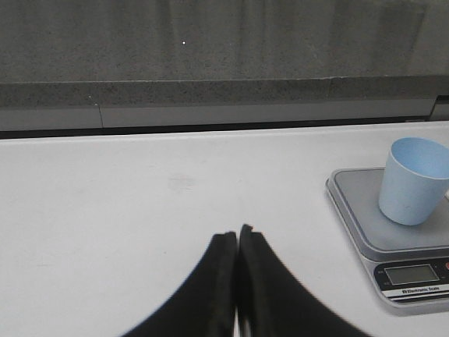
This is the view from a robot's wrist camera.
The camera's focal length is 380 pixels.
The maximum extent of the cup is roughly ten centimetres.
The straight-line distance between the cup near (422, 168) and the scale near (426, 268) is eleven centimetres.
